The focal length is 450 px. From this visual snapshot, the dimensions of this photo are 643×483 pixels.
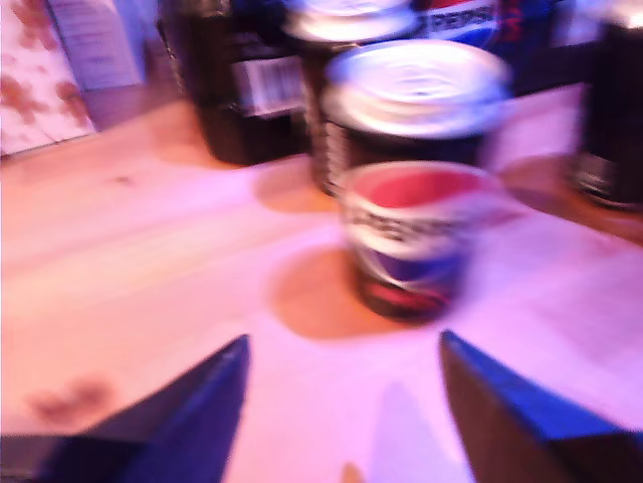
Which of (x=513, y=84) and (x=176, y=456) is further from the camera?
(x=513, y=84)

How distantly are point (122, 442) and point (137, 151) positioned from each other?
13.08 inches

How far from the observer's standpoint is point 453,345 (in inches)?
4.69

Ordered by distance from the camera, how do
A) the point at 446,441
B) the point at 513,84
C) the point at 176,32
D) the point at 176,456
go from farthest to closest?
1. the point at 513,84
2. the point at 176,32
3. the point at 446,441
4. the point at 176,456

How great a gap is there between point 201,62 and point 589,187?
25.5 centimetres

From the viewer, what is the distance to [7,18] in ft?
1.02

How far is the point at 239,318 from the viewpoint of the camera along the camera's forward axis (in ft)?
0.76

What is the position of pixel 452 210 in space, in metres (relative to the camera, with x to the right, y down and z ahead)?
(0.049, -0.014, 0.178)

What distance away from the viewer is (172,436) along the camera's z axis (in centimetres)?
8.4

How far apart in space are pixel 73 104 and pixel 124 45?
94 millimetres

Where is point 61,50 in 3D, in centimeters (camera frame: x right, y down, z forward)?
(-19.5, -14.3, 33.3)

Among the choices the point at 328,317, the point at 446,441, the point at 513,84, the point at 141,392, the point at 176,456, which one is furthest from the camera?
the point at 513,84

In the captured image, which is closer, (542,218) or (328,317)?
(328,317)

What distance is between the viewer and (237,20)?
273mm

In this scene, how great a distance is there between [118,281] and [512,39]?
33.1 centimetres

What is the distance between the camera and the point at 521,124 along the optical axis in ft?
1.19

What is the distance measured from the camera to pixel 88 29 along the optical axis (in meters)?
0.40

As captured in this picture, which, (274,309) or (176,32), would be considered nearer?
(274,309)

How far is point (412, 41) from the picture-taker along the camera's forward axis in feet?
0.61

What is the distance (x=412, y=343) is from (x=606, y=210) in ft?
0.52

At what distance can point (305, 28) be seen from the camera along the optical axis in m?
0.23

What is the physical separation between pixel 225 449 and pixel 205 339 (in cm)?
11.8

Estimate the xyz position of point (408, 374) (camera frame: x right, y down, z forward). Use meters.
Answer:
(0.035, 0.057, 0.202)
